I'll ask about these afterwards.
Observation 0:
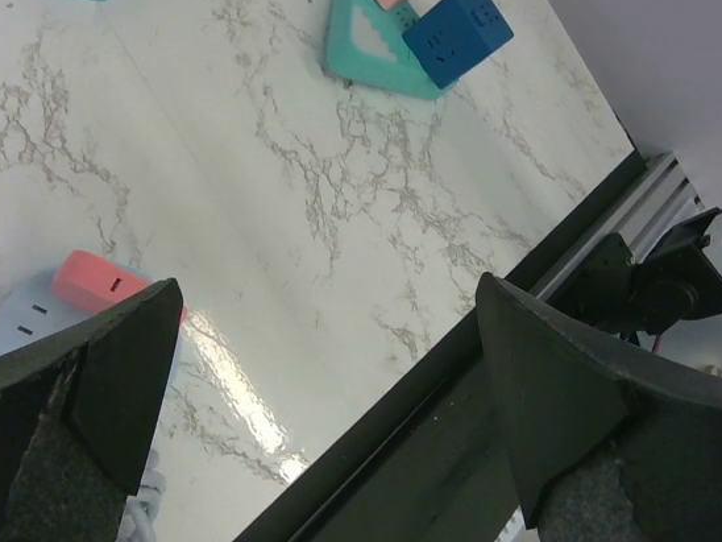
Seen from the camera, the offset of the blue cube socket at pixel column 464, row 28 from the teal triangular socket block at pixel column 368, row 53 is 7.7 centimetres to the right, 1.9 centimetres up and 0.4 centimetres back.
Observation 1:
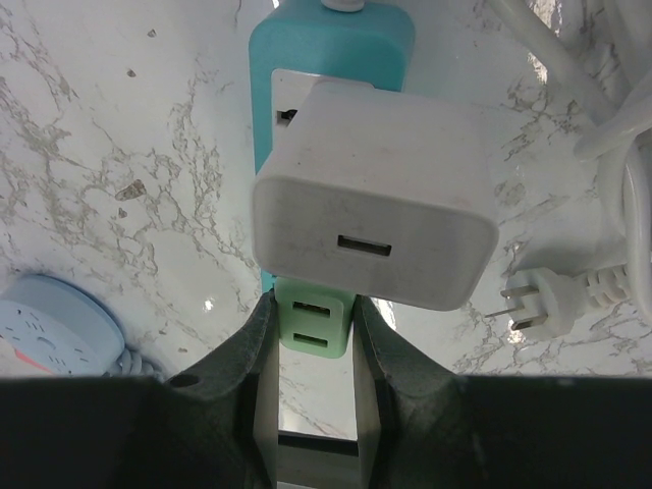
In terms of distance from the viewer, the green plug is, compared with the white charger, farther.
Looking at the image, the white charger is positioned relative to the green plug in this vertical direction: up.
